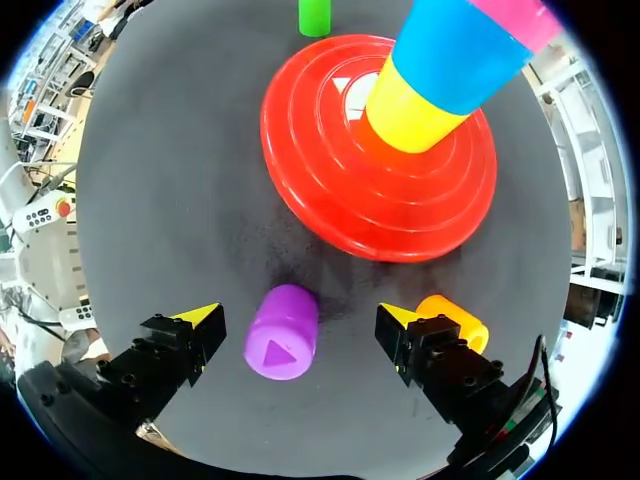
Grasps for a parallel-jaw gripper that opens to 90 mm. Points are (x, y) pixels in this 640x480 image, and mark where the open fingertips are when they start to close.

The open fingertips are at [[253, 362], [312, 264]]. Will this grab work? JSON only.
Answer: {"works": true}

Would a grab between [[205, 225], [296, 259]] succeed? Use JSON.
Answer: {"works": false, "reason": "misses"}

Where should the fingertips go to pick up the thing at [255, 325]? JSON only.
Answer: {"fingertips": [[241, 308], [333, 338]]}

